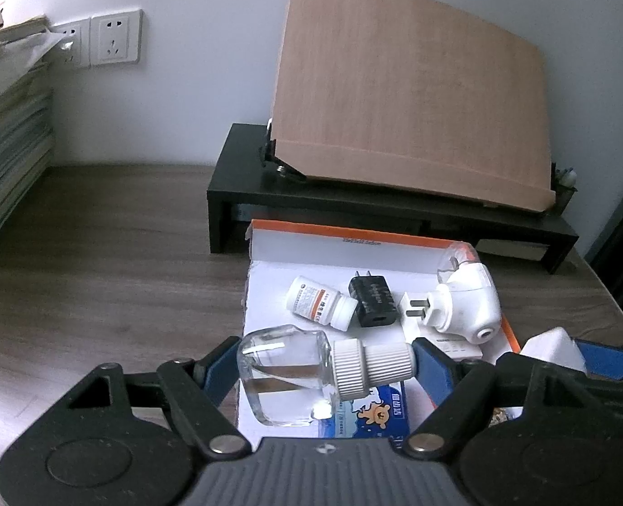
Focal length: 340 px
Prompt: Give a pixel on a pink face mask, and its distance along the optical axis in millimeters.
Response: no pink face mask in this image

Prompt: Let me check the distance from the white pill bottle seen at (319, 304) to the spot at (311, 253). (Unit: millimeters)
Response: 77 mm

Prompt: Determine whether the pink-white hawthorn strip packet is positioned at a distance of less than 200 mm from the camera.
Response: no pink-white hawthorn strip packet visible

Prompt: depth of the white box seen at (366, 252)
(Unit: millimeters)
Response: 342 mm

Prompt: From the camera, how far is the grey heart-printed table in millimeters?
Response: not in the image

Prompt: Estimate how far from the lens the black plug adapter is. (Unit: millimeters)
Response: 291 mm

